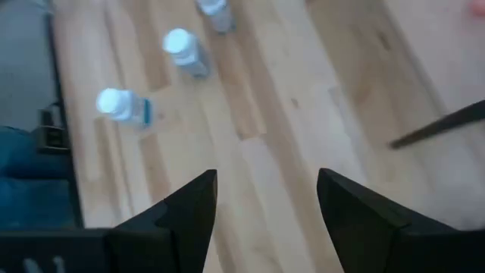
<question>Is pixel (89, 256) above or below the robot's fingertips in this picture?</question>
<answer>Pixel (89, 256) appears below the robot's fingertips in the picture.</answer>
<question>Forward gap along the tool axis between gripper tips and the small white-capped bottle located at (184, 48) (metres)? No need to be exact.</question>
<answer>It's 0.28 m.</answer>
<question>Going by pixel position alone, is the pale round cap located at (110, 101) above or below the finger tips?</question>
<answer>The pale round cap located at (110, 101) appears above the finger tips in the photo.</answer>
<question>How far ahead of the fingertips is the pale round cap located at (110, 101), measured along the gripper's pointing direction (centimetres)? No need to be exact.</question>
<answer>Around 27 cm to go.</answer>
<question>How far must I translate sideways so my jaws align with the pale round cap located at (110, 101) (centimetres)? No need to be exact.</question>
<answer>From here, 21 cm to the left.</answer>
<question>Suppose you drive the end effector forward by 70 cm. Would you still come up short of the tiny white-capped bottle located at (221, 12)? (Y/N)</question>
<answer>N</answer>
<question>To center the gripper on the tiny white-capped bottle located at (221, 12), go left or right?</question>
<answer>Left.</answer>
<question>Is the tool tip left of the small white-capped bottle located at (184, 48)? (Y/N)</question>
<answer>N</answer>
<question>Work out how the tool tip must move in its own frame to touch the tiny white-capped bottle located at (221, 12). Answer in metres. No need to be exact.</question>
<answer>It's 0.05 m to the left, 0.11 m up and 0.33 m forward.</answer>
